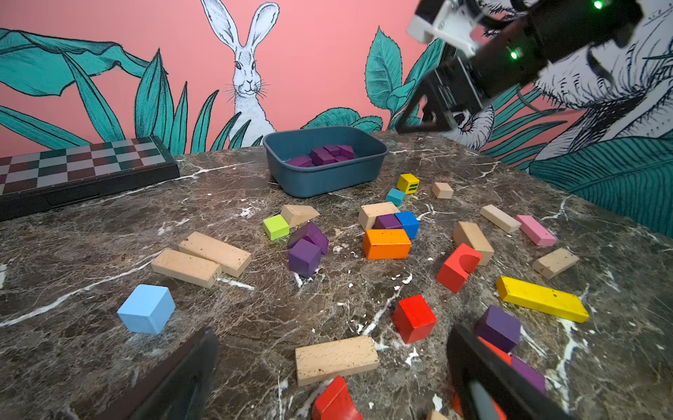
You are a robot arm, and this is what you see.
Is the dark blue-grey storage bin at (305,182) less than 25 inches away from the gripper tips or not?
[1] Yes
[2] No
[1]
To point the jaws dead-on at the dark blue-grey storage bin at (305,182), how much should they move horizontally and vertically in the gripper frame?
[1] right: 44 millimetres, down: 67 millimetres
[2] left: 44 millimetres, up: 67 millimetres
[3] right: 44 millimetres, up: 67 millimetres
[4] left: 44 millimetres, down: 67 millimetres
[4]
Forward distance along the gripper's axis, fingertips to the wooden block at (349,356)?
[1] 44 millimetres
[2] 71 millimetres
[2]
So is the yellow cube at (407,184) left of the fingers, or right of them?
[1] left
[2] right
[2]
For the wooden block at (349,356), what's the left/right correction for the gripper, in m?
Right: 0.017 metres
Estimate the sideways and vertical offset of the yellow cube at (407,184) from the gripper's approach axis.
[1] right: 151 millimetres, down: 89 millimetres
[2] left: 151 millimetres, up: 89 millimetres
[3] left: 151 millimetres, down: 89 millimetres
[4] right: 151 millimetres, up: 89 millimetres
[1]
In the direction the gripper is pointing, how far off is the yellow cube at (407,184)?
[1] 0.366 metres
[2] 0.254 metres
[1]
